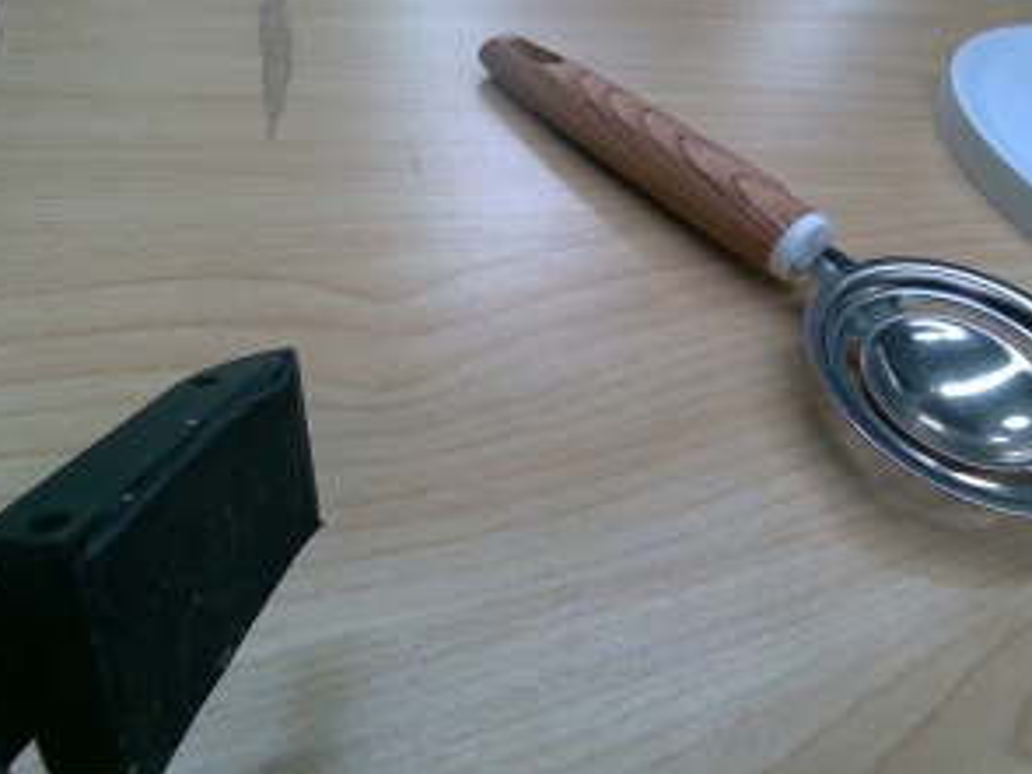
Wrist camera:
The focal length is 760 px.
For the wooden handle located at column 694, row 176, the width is 1.9 cm.
